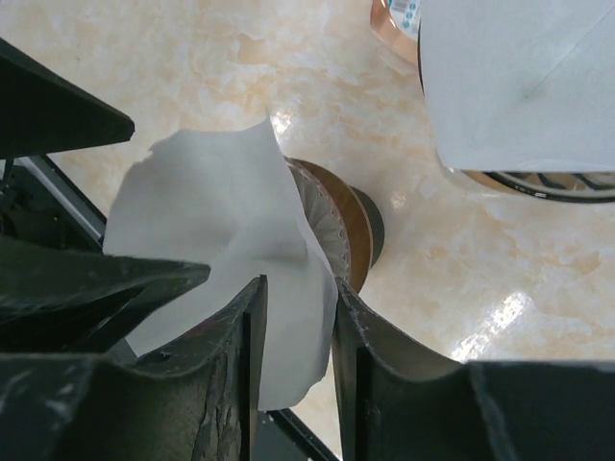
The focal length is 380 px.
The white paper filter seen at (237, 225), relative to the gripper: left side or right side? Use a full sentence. The lateral correction needed for the white paper filter seen at (237, 225) is to the left.
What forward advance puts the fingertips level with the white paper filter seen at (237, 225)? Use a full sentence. Projected onto the approach axis, the distance from the fingertips to the white paper filter seen at (237, 225) comes to 0.023 m.
